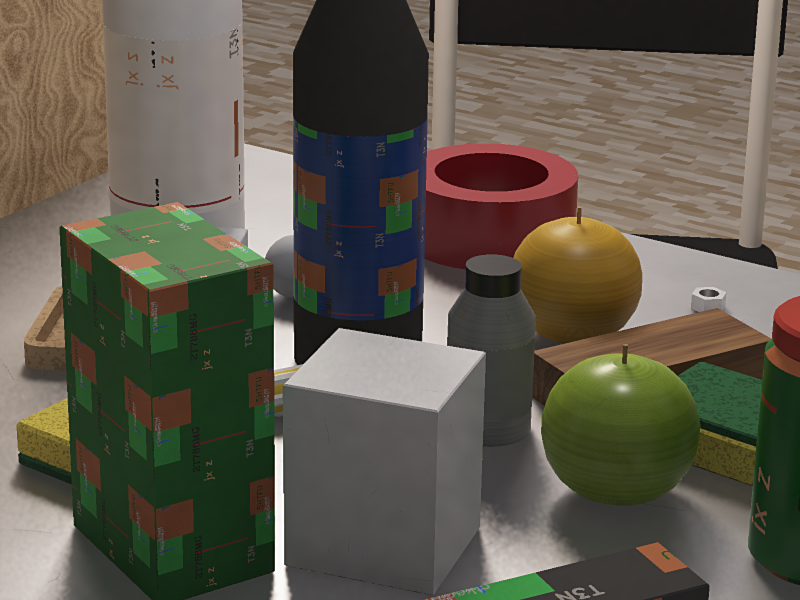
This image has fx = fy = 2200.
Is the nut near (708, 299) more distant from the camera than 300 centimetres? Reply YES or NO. NO
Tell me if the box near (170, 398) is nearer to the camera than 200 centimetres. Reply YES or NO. YES
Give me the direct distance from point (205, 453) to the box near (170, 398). 3.7 centimetres
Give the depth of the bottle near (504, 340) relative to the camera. 117.2 centimetres
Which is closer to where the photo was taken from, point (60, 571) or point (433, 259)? point (60, 571)
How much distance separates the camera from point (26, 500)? 113.2 centimetres
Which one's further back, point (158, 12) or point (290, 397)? point (158, 12)
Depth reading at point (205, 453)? 102.0 centimetres
